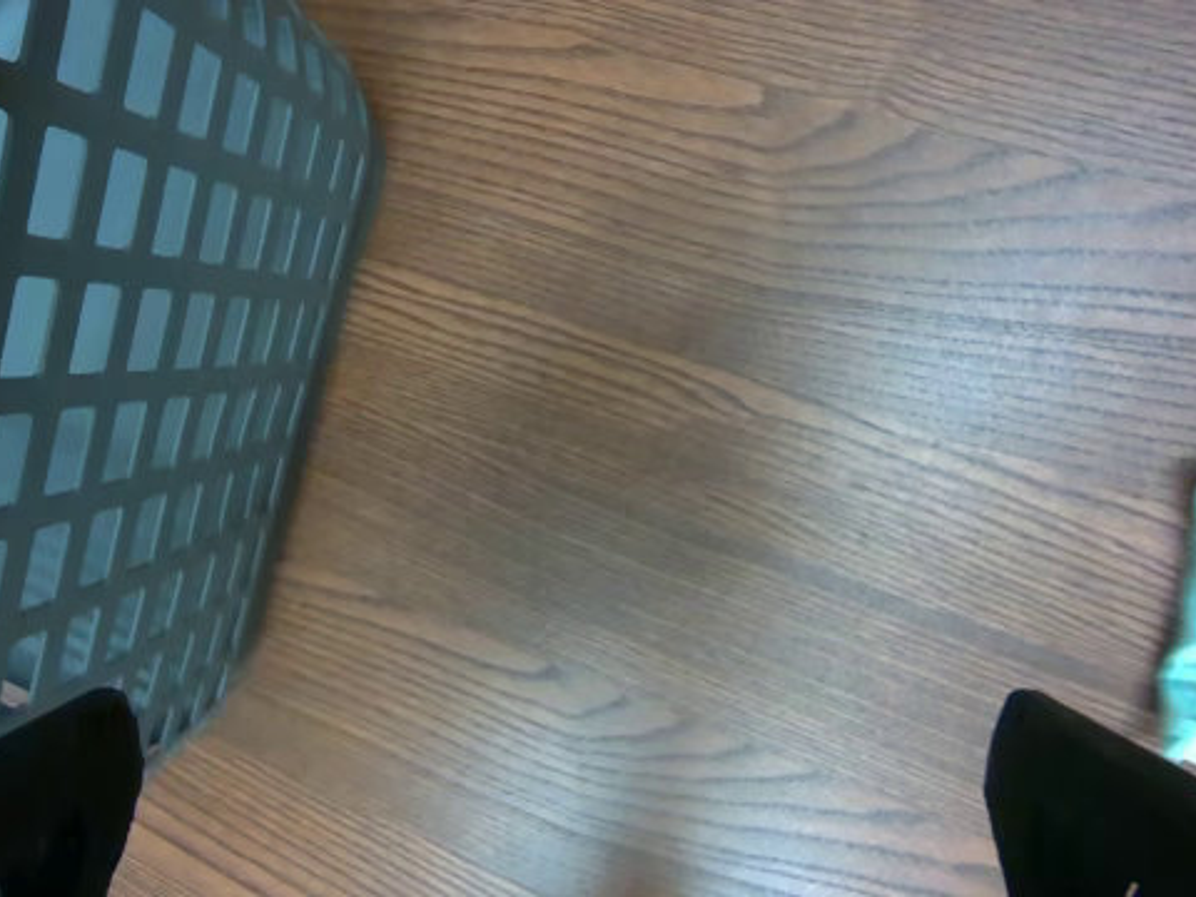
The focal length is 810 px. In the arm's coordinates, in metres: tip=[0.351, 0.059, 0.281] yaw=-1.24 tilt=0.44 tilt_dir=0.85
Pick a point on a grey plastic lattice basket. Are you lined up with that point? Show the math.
Grey plastic lattice basket: at (105, 160)
Spot straight below the gripper: (687, 476)
Offset right in the picture ≈ -0.138 m
Offset up in the picture ≈ 0.098 m
Picture right, in the arm's axes = (cos(yaw), sin(yaw)) = (cos(-1.24), sin(-1.24)) = (0.325, -0.946)
Picture up, in the arm's axes = (-sin(yaw), cos(yaw)) = (0.946, 0.325)
Move = offset right × picture right + offset up × picture up = -0.138 × (0.325, -0.946) + 0.098 × (0.946, 0.325) = (0.048, 0.162) m
New position = tip + move = (0.351, 0.059) + (0.048, 0.162) = (0.399, 0.221) m
Length of the move = √(0.048² + 0.162²) = 0.169 m
Lined up (within 0.02 m)? 0.169 ≥ 0.02, so no
